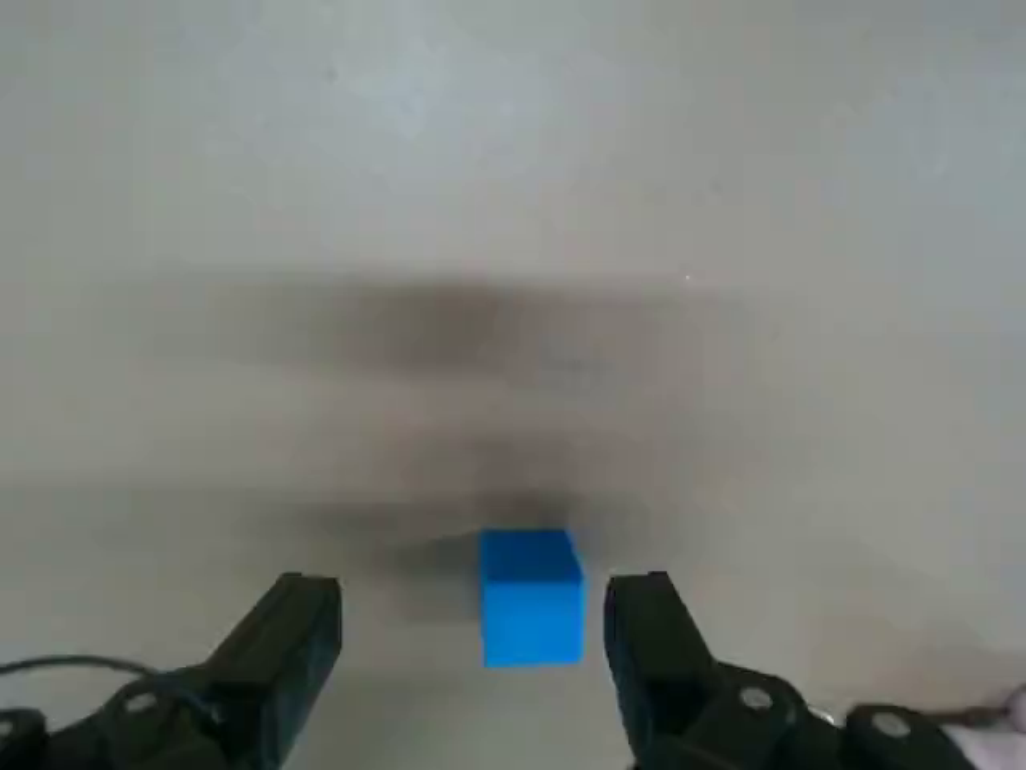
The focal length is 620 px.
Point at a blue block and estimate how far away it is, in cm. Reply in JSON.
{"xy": [533, 599], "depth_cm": 20.8}
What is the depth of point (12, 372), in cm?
20.3
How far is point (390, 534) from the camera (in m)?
0.236
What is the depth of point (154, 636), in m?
0.238
